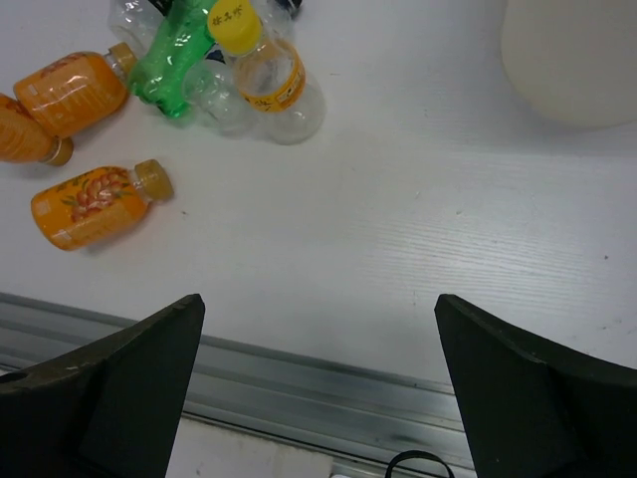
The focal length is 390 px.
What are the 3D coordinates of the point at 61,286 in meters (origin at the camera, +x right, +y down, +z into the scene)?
(-0.289, 0.049, 0.427)

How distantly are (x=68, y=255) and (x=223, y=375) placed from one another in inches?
8.89

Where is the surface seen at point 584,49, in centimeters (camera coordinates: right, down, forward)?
(20.1, -14.8, 29.7)

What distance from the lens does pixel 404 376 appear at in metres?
0.33

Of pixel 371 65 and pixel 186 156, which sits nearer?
pixel 371 65

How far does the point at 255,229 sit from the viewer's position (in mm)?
382

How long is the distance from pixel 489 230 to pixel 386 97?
155mm

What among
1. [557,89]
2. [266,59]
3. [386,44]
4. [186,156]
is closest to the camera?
[266,59]

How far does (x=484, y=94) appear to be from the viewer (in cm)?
34.7

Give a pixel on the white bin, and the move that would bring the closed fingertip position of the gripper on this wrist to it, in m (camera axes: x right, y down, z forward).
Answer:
[572, 60], offset (0.196, -0.164, 0.152)

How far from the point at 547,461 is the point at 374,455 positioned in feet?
0.95

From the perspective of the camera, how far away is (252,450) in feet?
1.17

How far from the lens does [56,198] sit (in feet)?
1.16

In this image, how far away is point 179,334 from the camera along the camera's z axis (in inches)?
4.97

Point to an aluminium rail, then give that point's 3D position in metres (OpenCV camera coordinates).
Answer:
[300,382], at (-0.021, 0.128, 0.354)

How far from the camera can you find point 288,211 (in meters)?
0.38

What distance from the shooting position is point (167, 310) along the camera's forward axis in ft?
0.42

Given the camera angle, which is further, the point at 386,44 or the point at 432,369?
the point at 386,44

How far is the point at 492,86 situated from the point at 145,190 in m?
0.34
